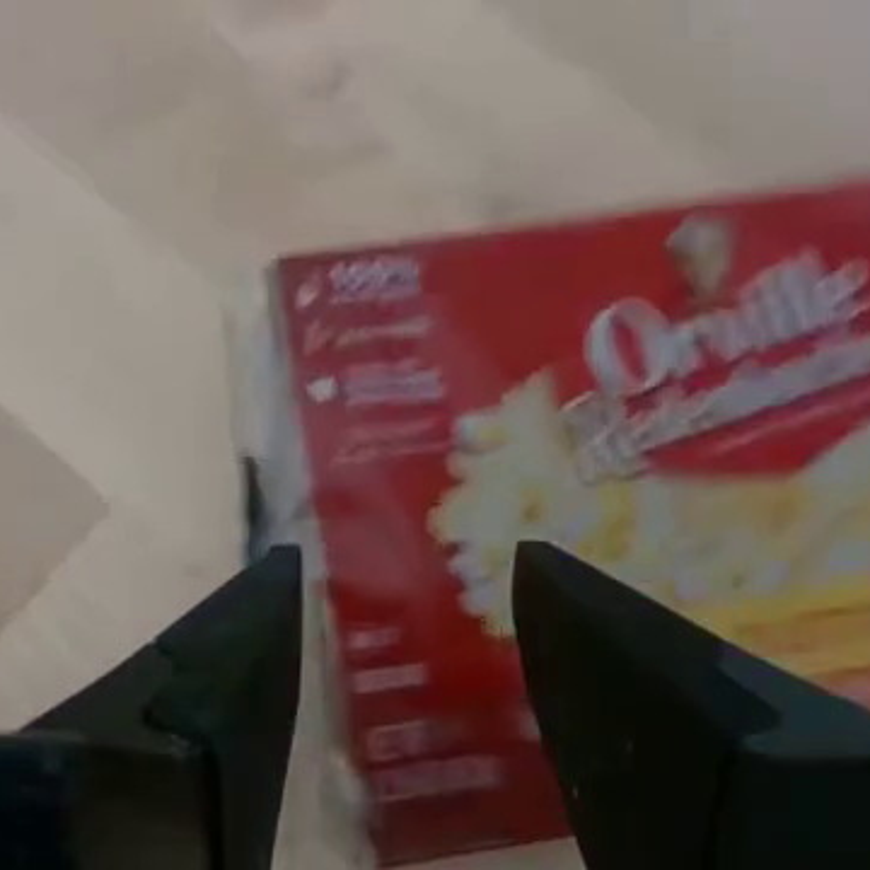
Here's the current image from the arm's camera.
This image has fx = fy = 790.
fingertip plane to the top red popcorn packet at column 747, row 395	3.5 centimeters
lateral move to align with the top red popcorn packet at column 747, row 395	6.3 centimeters to the right
